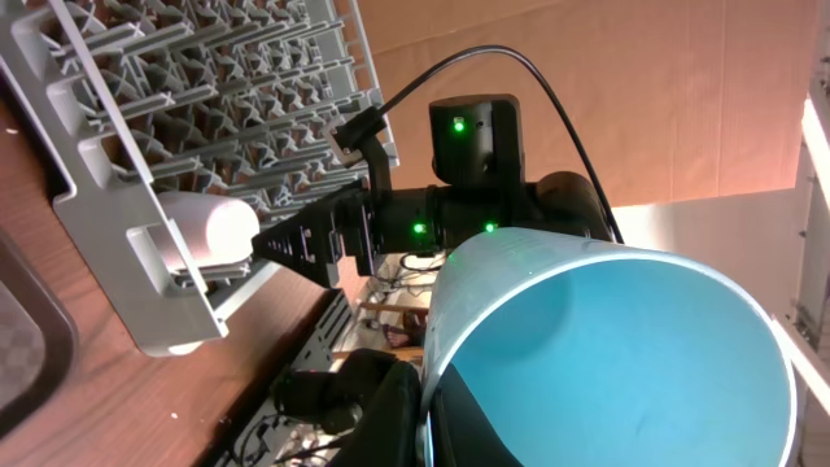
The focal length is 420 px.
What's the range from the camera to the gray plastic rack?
Roughly 0.344 m.
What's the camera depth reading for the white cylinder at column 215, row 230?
The camera is 0.353 m from the white cylinder at column 215, row 230.
